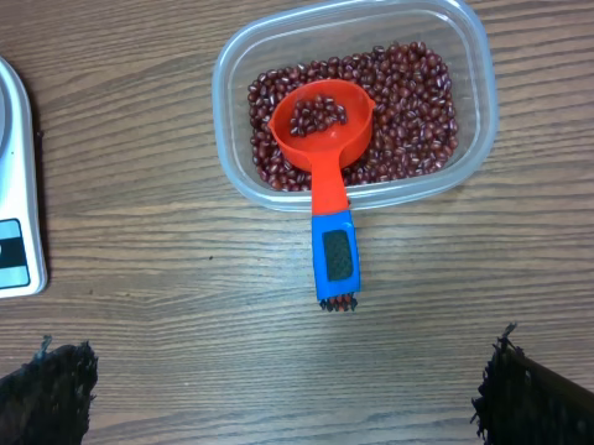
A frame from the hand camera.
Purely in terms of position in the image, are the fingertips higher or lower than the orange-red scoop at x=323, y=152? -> Lower.
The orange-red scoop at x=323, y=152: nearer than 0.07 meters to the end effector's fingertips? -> No.
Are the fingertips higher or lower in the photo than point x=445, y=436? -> Higher.
